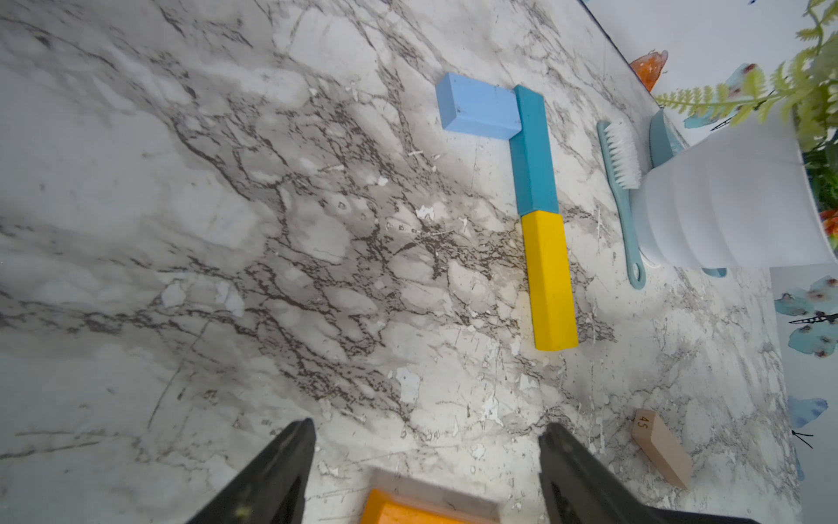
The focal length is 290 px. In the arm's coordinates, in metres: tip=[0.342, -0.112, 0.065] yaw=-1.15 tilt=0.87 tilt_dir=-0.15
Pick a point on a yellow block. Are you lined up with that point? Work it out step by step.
Yellow block: pixel (545, 244)
Spot straight below the gripper: (363, 404)
Offset right in the image ≈ 0.119 m
Offset up in the image ≈ 0.086 m
Image right, in the arm's axes = (cos(yaw), sin(yaw)) = (cos(-1.15), sin(-1.15)) = (0.408, -0.913)
Image up, in the arm's axes = (-sin(yaw), cos(yaw)) = (0.913, 0.408)
Move = offset right · image right + offset up · image up = 0.119 · (0.408, -0.913) + 0.086 · (0.913, 0.408) = (0.127, -0.074) m
New position = tip + move = (0.342, -0.112) + (0.127, -0.074) = (0.469, -0.186) m
Distance to move = √(0.127² + (-0.074)²) = 0.147 m
Lined up (within 0.02 m)? 0.147 ≥ 0.02, so no
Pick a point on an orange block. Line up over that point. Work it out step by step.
Orange block: pixel (388, 508)
Spot straight below the gripper: (363, 404)
Offset right in the image ≈ 0.008 m
Offset up in the image ≈ -0.039 m
Image right, in the arm's axes = (cos(yaw), sin(yaw)) = (cos(-1.15), sin(-1.15)) = (0.408, -0.913)
Image up, in the arm's axes = (-sin(yaw), cos(yaw)) = (0.913, 0.408)
Move = offset right · image right + offset up · image up = 0.008 · (0.408, -0.913) + (-0.039) · (0.913, 0.408) = (-0.032, -0.023) m
New position = tip + move = (0.342, -0.112) + (-0.032, -0.023) = (0.310, -0.135) m
Distance to move = √((-0.032)² + (-0.023)²) = 0.039 m
Lined up already (within 0.02 m)? 0.039 ≥ 0.02, so no
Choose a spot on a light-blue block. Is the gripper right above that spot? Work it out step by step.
Light-blue block: pixel (478, 108)
Spot straight below the gripper: (363, 404)
Offset right in the image ≈ 0.062 m
Offset up in the image ≈ 0.163 m
Image right, in the arm's axes = (cos(yaw), sin(yaw)) = (cos(-1.15), sin(-1.15)) = (0.408, -0.913)
Image up, in the arm's axes = (-sin(yaw), cos(yaw)) = (0.913, 0.408)
Move = offset right · image right + offset up · image up = 0.062 · (0.408, -0.913) + 0.163 · (0.913, 0.408) = (0.174, 0.010) m
New position = tip + move = (0.342, -0.112) + (0.174, 0.010) = (0.516, -0.102) m
Distance to move = √(0.174² + 0.010²) = 0.174 m
Lined up (within 0.02 m)? 0.174 ≥ 0.02, so no
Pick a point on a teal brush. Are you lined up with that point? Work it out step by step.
Teal brush: pixel (615, 133)
Spot straight below the gripper: (363, 404)
Offset right in the image ≈ 0.243 m
Offset up in the image ≈ 0.211 m
Image right, in the arm's axes = (cos(yaw), sin(yaw)) = (cos(-1.15), sin(-1.15)) = (0.408, -0.913)
Image up, in the arm's axes = (-sin(yaw), cos(yaw)) = (0.913, 0.408)
Move = offset right · image right + offset up · image up = 0.243 · (0.408, -0.913) + 0.211 · (0.913, 0.408) = (0.292, -0.136) m
New position = tip + move = (0.342, -0.112) + (0.292, -0.136) = (0.634, -0.248) m
Distance to move = √(0.292² + (-0.136)²) = 0.322 m
Lined up (within 0.02 m)? 0.322 ≥ 0.02, so no
